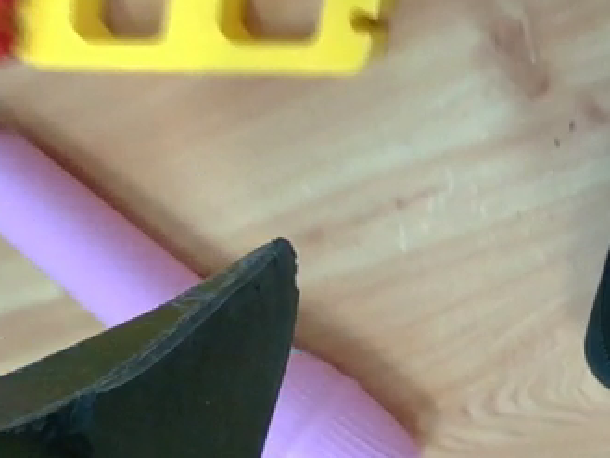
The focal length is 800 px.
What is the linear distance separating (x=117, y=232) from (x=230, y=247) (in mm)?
40

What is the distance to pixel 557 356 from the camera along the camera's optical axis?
0.886 feet

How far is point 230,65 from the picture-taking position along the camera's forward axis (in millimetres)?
274

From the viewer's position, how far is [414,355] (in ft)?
0.979

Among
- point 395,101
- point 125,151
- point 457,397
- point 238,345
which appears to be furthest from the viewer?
point 125,151

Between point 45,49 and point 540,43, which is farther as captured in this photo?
point 45,49

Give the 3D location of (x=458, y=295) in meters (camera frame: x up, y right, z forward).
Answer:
(-0.024, 0.054, 0.282)

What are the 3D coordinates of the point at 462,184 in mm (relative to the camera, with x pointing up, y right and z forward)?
(15, 53, 268)

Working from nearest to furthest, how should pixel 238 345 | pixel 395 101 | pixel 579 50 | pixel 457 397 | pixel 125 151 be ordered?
1. pixel 238 345
2. pixel 579 50
3. pixel 395 101
4. pixel 457 397
5. pixel 125 151

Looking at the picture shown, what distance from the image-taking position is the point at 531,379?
0.912 feet

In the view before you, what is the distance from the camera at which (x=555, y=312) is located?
0.265m

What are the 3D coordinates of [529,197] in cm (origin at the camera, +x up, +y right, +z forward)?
(1.0, 7.3, 25.7)

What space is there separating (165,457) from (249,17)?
8.35 inches

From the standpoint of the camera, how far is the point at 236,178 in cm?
31.2

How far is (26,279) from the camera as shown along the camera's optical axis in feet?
1.253

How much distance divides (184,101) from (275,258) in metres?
0.186

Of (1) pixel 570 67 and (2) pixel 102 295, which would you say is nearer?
(1) pixel 570 67

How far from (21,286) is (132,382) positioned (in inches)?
12.22

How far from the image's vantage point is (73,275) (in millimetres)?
320

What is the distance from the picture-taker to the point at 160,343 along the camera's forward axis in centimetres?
10.2

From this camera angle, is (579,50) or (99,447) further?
(579,50)

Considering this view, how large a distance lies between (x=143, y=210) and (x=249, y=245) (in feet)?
0.156

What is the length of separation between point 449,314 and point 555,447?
0.062 meters
